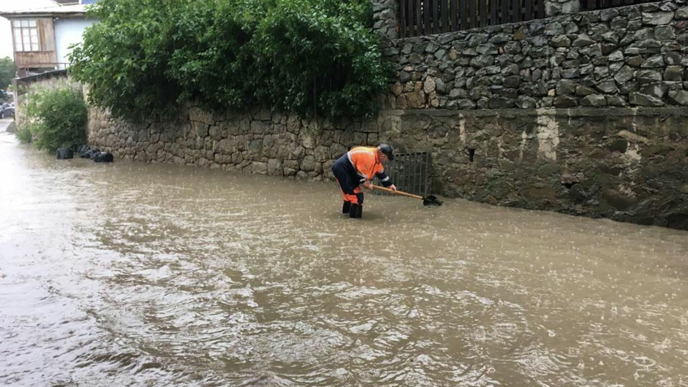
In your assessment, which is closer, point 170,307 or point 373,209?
point 170,307

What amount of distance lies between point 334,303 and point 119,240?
12.5ft

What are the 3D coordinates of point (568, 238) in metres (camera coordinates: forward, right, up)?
(6.90, 2.74, -0.55)

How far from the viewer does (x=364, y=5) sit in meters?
10.7

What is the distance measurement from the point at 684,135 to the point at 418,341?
197 inches

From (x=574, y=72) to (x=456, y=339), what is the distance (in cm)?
532

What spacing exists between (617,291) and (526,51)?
14.9ft

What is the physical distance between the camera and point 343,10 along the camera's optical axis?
35.7 ft

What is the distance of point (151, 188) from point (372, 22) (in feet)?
18.9

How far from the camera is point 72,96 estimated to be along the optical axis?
65.0 ft

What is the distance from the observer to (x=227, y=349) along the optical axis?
3.90m

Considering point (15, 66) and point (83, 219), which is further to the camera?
point (15, 66)

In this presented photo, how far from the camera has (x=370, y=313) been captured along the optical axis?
4527 mm

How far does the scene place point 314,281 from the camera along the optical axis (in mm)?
5375

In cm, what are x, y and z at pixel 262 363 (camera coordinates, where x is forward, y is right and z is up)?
(368, -53, -111)

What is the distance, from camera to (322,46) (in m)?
10.2

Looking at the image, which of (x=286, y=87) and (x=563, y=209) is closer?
(x=563, y=209)

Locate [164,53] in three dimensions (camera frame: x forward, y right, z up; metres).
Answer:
(14.40, -4.58, 3.57)

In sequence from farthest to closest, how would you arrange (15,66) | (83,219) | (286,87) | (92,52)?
(15,66)
(92,52)
(286,87)
(83,219)

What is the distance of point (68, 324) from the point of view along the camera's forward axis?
440 cm

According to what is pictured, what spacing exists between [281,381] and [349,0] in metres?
9.37

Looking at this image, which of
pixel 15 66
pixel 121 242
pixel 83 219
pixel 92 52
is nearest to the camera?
pixel 121 242

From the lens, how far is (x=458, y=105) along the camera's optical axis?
30.7ft
